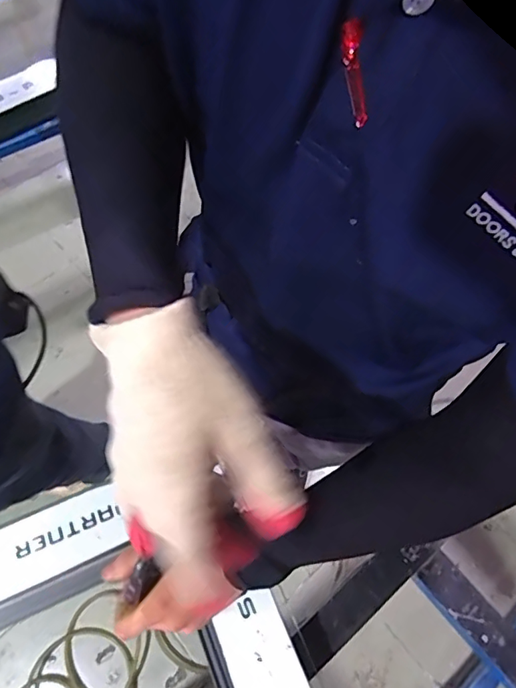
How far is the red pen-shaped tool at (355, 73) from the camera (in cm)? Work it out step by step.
Edge pixels: (350, 18), (356, 128)
Physical size across the view ≈ 4.6 cm
Apparent size = √((356 - 350)² + (128 - 18)²) = 110 px
Focal length ≈ 490 px
Distance from the camera = focal length × physical size / apparent size = 490 × 4.6 / 110 = 20.5 cm
